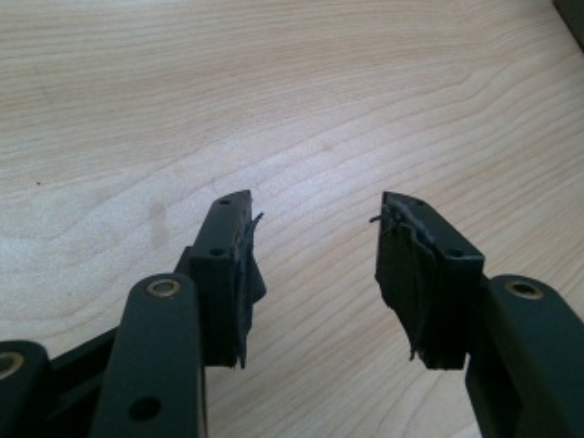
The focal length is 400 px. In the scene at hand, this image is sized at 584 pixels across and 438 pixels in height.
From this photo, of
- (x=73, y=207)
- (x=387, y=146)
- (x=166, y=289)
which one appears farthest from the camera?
(x=387, y=146)

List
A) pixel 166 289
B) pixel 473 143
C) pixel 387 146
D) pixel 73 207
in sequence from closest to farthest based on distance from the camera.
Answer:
pixel 166 289
pixel 73 207
pixel 387 146
pixel 473 143

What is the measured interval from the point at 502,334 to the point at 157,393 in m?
0.053

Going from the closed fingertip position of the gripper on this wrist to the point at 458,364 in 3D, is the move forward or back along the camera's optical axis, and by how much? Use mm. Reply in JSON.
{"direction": "back", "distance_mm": 29}

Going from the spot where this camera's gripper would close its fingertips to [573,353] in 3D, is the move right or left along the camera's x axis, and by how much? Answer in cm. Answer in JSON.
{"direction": "right", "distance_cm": 3.4}

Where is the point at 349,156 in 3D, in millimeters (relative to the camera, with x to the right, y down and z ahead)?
(25, -28, 175)

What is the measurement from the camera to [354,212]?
16.7 centimetres

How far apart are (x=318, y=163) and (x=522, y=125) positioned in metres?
0.136

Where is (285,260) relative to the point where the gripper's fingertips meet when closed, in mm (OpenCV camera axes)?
(-8, 13, 38)

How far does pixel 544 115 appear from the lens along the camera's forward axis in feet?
0.778

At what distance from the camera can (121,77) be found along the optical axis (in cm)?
14.7

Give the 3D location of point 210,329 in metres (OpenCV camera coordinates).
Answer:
(-0.017, 0.023, 0.080)

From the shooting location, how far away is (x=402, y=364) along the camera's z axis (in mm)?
155

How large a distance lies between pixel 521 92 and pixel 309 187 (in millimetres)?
159

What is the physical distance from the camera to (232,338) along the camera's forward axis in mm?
82

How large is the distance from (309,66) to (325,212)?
0.232ft

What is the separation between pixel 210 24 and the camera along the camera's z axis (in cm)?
16.9

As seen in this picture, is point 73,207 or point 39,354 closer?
point 39,354

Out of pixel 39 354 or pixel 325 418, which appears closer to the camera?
pixel 39 354

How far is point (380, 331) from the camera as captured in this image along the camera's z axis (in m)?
0.156

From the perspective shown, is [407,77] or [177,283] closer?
[177,283]

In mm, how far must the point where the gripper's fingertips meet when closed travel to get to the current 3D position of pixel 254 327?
48

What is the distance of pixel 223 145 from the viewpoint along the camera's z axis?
0.507 ft

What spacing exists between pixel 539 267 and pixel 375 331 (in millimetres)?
101

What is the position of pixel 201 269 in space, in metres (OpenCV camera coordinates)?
(-0.018, 0.010, 0.077)

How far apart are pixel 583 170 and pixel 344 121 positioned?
15.6 cm

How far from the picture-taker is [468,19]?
0.239 metres
